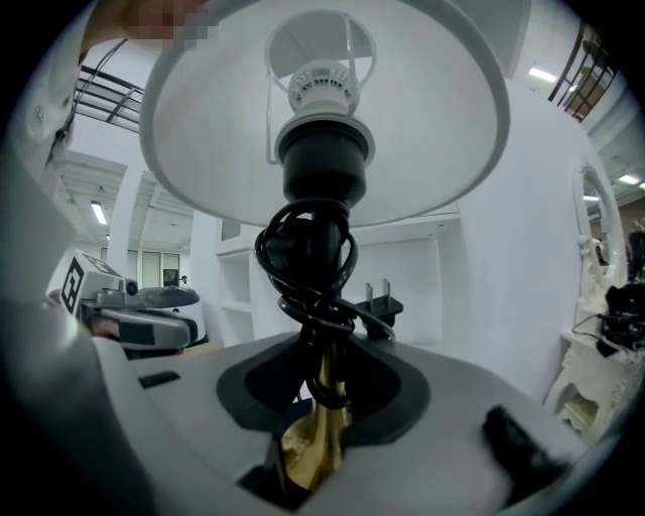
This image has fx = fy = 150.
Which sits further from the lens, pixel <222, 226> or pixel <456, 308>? pixel <222, 226>
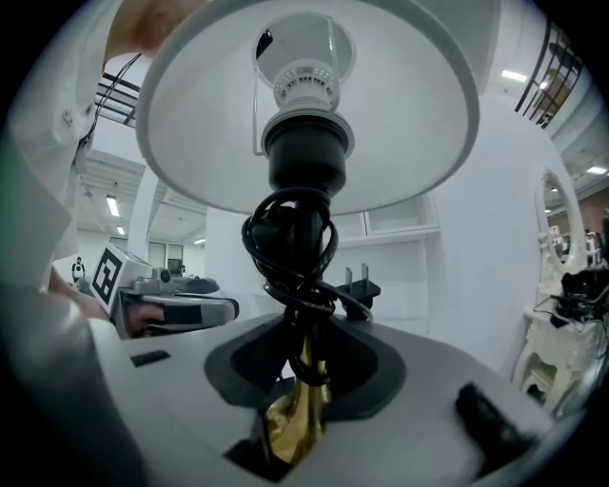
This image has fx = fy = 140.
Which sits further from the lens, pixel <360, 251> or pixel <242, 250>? pixel <242, 250>
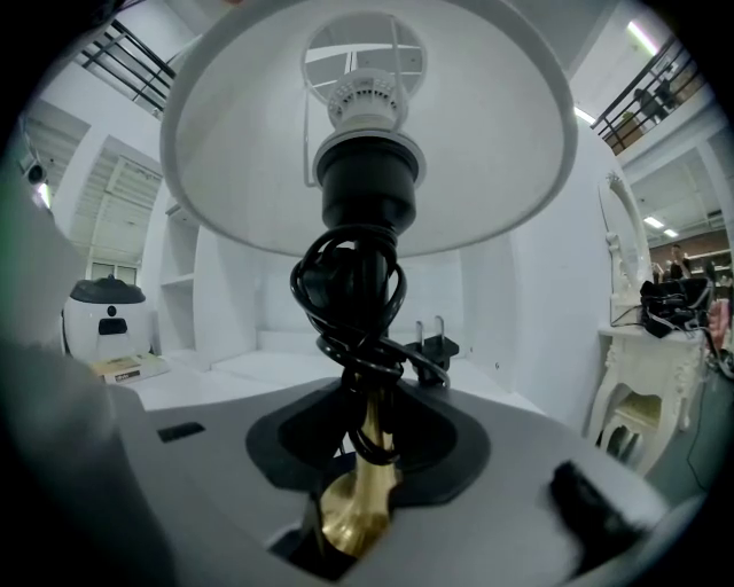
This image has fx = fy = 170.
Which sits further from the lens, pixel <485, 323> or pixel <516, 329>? pixel <485, 323>
